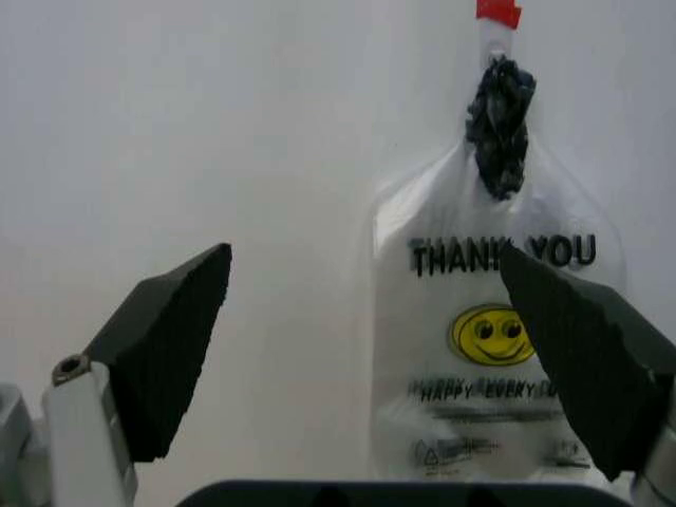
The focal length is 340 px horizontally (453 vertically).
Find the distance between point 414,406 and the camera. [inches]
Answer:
18.4in
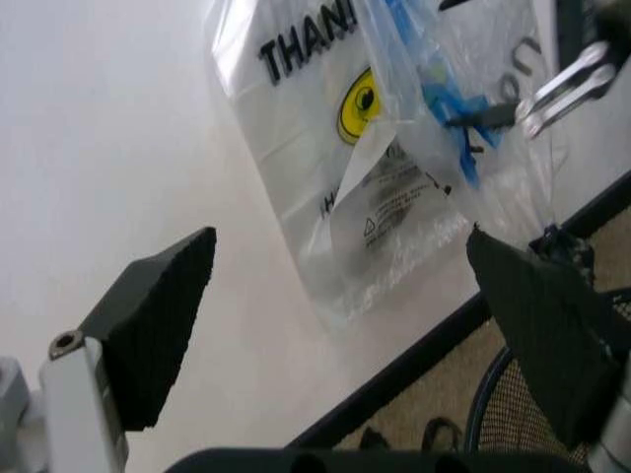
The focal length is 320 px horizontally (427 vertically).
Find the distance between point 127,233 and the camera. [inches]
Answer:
14.2in
